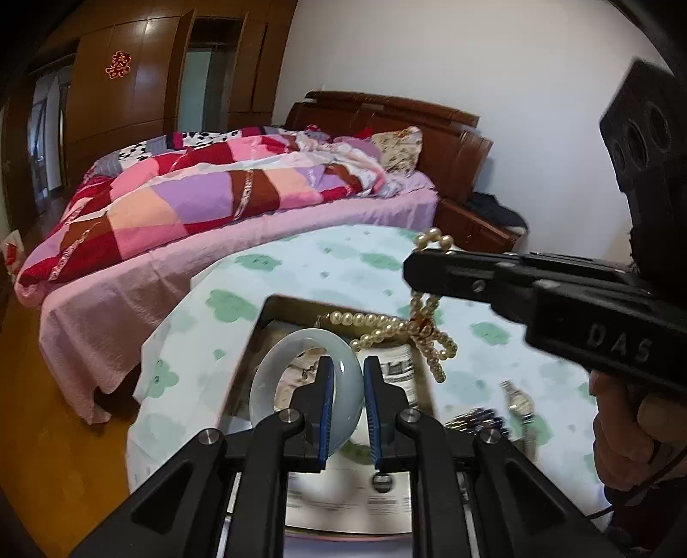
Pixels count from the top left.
In terms of distance to the camera, between point x=561, y=313 and the cloud-print tablecloth at pixel x=494, y=335 the larger belongs to the cloud-print tablecloth at pixel x=494, y=335.
The camera is separated from the wristwatch at pixel x=521, y=404 by twenty-four centimetres.
Relative to the camera, point x=533, y=245 sits at a depth of one hundred forty-four centimetres.
